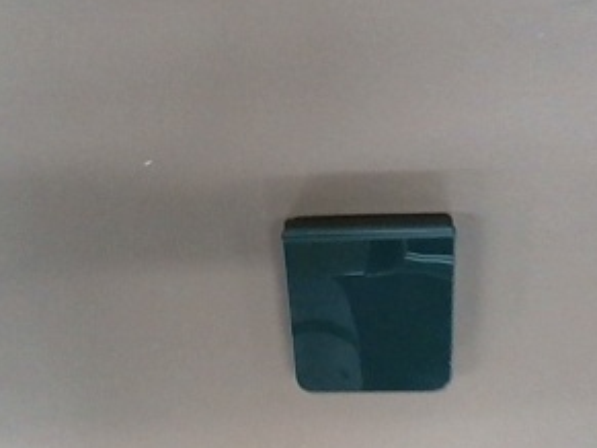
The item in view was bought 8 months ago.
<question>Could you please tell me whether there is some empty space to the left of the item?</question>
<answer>Yes, there is.</answer>
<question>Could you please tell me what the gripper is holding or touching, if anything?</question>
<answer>No gripper is visible in the photo, and nothing is seen being held or touched.</answer>
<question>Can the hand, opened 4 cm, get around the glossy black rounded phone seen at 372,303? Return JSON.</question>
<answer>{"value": false}</answer>
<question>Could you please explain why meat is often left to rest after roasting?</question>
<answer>Resting helps the meat keep more of its juices when it is cut.</answer>
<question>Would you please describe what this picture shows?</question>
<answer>A glossy, dark teal, nearly black object with rounded corners, which looks like a folded flip phone, lies on a plain greyish-brown surface.</answer>
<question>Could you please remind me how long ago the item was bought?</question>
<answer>8 months ago.</answer>
